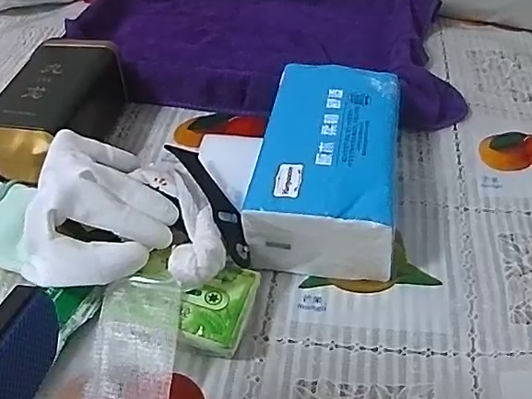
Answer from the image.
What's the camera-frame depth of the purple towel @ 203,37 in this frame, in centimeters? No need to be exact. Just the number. 58
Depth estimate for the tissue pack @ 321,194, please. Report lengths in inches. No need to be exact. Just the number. 13
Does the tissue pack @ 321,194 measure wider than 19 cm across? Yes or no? No
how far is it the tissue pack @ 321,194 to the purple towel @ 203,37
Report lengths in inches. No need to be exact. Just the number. 12
